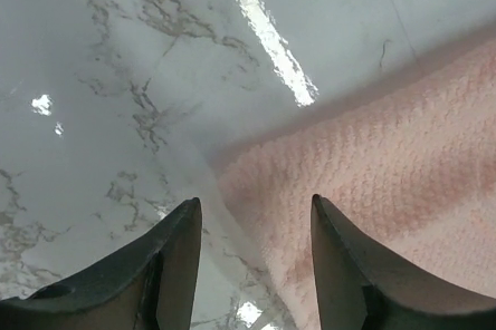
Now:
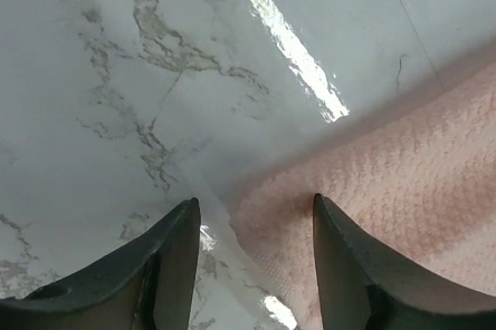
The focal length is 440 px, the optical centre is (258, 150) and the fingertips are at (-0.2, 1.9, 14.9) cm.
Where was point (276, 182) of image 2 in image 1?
[263, 149]
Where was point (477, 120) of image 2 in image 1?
[455, 101]
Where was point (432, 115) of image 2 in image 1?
[413, 93]
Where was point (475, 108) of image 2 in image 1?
[453, 89]
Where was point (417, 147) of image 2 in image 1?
[398, 122]
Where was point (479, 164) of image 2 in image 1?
[456, 150]
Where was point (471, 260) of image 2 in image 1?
[443, 242]
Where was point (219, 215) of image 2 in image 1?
[206, 179]
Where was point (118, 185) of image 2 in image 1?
[109, 142]
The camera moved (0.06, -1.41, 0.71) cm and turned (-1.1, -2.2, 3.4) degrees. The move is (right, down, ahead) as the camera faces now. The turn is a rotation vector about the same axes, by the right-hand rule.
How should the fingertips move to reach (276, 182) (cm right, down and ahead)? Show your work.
Same point in image 1: (263, 149)
Lens distortion: small
Without the rotation = (263, 149) rotated by (1.1, 2.2, -3.4) degrees = (280, 140)
Disparity in y = 140 − 182 = -42 px
Pixels from centre = 140 − 150 = -10 px
Depth = (focal length × move down − pixels from centre × move ahead) / disparity = (440 × (-1.41) − (-10) × 0.71) / (-42) = (-620.4 − (-7.1)) / (-42) = -613.3 / (-42) = 14.6 cm
Right of the camera = (x − centre x) × depth / focal length = (276 − 258) × 14.6 / 440 = 0.6 cm
Down from the camera = (y − centre y) × depth / focal length = (182 − 150) × 14.6 / 440 = 1.1 cm
From the fingertips = (right, down, depth) − fingertips = (0.6, 1.1, 14.6) − (-0.2, 1.9, 14.9) = (0.8, -0.8, -0.3) cm
Between the fingers? yes
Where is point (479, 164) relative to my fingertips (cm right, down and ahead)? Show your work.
Same point in image 1: (456, 150)
Lens distortion: small
Without the rotation = (456, 150) rotated by (1.1, 2.2, -3.4) degrees = (476, 129)
Disparity in y = 129 − 164 = -35 px
Pixels from centre = 129 − 150 = -21 px
Depth = (focal length × move down − pixels from centre × move ahead) / disparity = (440 × (-1.41) − (-21) × 0.71) / (-35) = (-620.4 − (-14.91)) / (-35) = -605.49 / (-35) = 17.3 cm
Right of the camera = (x − centre x) × depth / focal length = (479 − 258) × 17.3 / 440 = 8.7 cm
Down from the camera = (y − centre y) × depth / focal length = (164 − 150) × 17.3 / 440 = 0.6 cm
From the fingertips = (right, down, depth) − fingertips = (8.7, 0.6, 17.3) − (-0.2, 1.9, 14.9) = (8.9, -1.3, 2.4) cm
Between the fingers? no
